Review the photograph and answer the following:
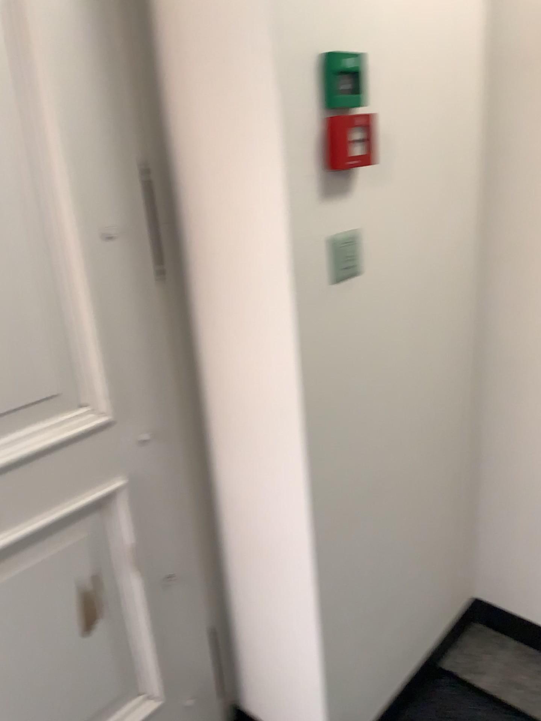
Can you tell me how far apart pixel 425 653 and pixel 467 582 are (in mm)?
276

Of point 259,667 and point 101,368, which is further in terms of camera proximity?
point 259,667

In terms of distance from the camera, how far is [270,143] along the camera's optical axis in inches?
39.7

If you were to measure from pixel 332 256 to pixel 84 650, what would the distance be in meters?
0.91

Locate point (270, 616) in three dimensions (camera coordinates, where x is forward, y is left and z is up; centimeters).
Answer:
(146, 0, -64)

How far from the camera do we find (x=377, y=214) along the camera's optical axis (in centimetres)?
114

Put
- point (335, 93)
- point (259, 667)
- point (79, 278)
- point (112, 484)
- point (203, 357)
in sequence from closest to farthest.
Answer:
point (335, 93) < point (79, 278) < point (112, 484) < point (203, 357) < point (259, 667)

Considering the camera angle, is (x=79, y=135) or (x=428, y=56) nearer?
(x=79, y=135)

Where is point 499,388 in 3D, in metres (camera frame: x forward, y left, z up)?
(1.65, -0.63, -0.10)

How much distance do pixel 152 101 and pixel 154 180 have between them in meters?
0.13

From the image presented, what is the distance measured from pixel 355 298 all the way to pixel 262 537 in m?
0.62

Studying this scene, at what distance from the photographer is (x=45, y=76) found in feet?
3.08

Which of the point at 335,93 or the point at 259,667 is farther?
the point at 259,667

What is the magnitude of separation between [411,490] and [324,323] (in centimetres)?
56

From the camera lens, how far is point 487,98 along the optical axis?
138cm

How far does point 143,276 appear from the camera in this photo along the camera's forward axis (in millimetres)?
1131

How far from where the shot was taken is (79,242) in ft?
3.41

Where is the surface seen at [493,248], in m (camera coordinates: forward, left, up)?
(1.53, -0.57, 0.27)

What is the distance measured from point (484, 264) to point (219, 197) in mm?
772

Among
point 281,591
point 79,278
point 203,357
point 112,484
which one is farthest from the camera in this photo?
point 281,591

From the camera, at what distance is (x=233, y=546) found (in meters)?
1.46

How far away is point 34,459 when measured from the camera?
105cm

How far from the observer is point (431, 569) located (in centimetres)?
157
